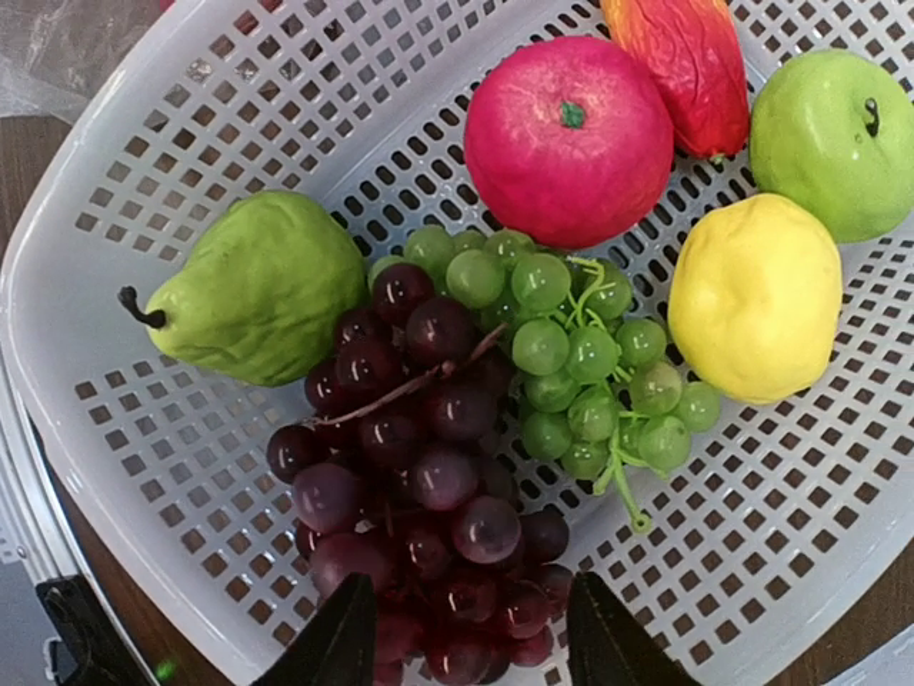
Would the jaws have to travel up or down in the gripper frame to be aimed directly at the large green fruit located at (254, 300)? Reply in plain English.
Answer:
In the gripper frame, pointing straight at the large green fruit located at (254, 300) requires the gripper to move up.
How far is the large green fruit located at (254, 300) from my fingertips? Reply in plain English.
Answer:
Something like 0.102 m.
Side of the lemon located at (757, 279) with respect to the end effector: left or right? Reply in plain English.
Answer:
Right for the lemon located at (757, 279).
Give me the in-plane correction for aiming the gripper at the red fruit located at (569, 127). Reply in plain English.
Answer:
0.028 m to the right and 0.091 m up should do it.
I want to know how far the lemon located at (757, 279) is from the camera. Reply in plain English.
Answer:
That's 0.133 m.
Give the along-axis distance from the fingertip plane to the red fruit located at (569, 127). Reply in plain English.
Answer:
0.078 m forward.
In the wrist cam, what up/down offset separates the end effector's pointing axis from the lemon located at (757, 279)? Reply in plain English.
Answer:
Roughly 0.051 m up.
